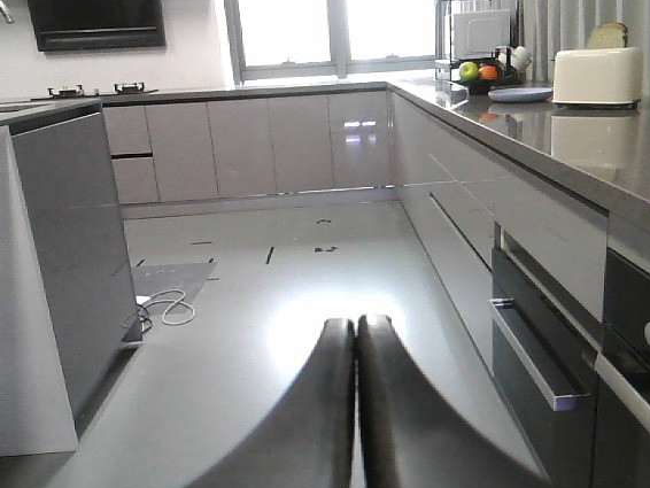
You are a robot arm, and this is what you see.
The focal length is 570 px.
Prompt: Edge to edge, how wide is the cream toaster at pixel x=597, y=75?
Response: Roughly 0.5ft

Prompt: Figure out whether the plate at pixel x=519, y=94 or the drawer fronts at pixel x=528, y=340 is nearer the camera.
Response: The drawer fronts

Prompt: Measure longest side of the cream toaster at pixel x=597, y=75.
Response: Roughly 0.7ft

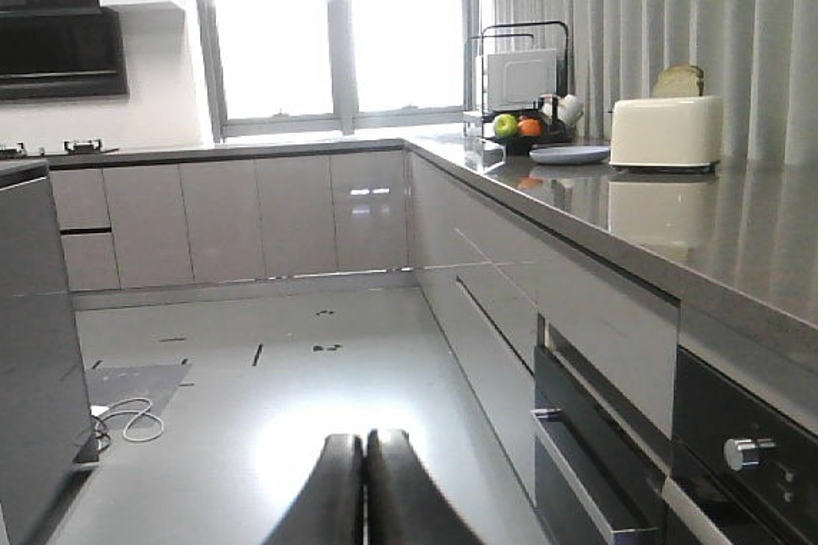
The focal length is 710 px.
Prompt: Edge to edge, how wide is the toaster at pixel x=664, y=130?
Response: Roughly 0.4ft

Prompt: Measure longest side of the toaster at pixel x=664, y=130.
Response: Roughly 0.7ft

